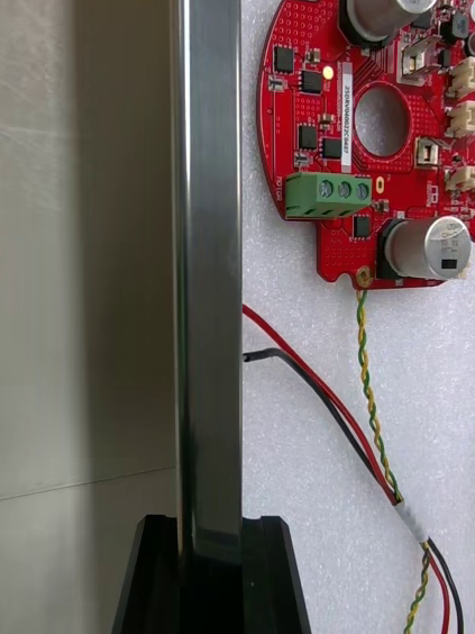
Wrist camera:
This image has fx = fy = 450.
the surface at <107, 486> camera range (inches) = 5
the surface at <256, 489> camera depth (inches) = 6
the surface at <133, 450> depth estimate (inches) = 5
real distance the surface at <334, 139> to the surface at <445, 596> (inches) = 8
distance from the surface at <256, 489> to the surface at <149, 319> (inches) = 3
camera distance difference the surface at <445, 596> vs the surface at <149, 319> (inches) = 3
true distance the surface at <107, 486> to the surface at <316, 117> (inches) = 5
